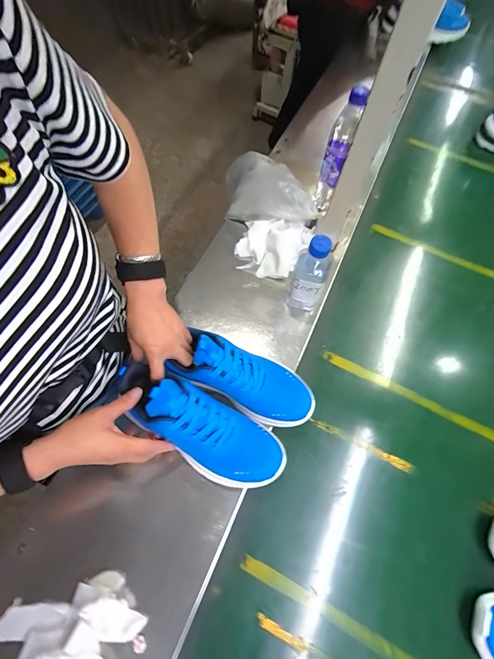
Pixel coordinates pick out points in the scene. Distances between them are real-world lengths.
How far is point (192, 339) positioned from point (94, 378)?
0.465 feet

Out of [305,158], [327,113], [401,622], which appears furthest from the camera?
[327,113]

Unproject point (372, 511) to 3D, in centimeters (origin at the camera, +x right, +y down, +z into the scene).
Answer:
(19.6, 28.2, 46.9)

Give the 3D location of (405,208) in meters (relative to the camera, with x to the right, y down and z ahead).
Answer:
(0.409, -0.312, 0.779)

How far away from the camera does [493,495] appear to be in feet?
1.572

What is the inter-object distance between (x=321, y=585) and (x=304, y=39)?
159.5 cm

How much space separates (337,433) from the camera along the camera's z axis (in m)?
0.512

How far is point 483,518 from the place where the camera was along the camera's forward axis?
46.7 centimetres

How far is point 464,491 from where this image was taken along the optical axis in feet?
1.581

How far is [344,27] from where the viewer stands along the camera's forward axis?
95.0 centimetres

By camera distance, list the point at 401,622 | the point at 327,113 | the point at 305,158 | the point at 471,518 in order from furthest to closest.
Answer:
the point at 327,113 → the point at 305,158 → the point at 471,518 → the point at 401,622

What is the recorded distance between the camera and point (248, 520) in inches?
18.07

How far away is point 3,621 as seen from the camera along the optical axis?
0.382 meters

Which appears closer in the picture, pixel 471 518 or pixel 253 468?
pixel 253 468

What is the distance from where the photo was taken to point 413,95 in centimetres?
92.8

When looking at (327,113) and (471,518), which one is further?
(327,113)

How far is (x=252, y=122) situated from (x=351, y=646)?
2.290m

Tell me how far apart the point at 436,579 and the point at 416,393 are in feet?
0.883

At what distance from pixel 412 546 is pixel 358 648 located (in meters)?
0.150

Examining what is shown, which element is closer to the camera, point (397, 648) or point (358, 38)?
point (397, 648)

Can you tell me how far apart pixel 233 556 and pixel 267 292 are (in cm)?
43.4

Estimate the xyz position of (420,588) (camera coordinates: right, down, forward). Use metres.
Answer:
(0.248, 0.370, 0.431)

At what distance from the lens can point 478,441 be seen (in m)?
0.512
